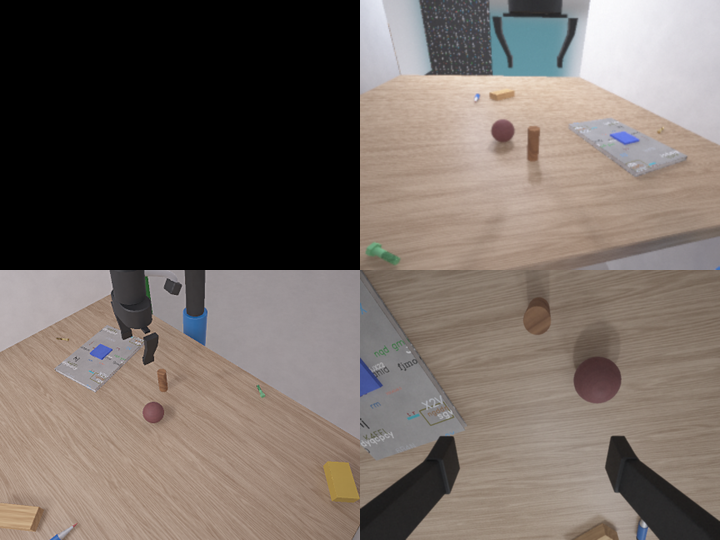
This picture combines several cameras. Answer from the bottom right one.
how much further is the point at (x=412, y=452) than the cylinder at (x=537, y=317) from the cam
Give it in centimeters. -> 18.1
is the book at (x=404, y=389) more distant from the lens than the point at (x=389, y=455)
Return a boolean. -> false
The marker at (x=642, y=530) nearer to the lens than the point at (x=569, y=350)? Return a boolean. -> false
how about the point at (x=677, y=270), is it farther than 20 centimetres from the camera
Return a boolean. -> true
Estimate the distance from the camera to the ball at (x=597, y=379). Give it in centimeters. -> 25.8
Compute the norm of the vector from the book at (x=404, y=389) to the marker at (x=642, y=530). Give it in centimeters. -> 48.8
Give the depth of the point at (x=599, y=321) relative to the camera. Give it in centimeters. -> 27.8
How much further from the camera does the point at (x=669, y=418) appear to be than the point at (x=689, y=285)? Give it in centimeters. -> 8.8
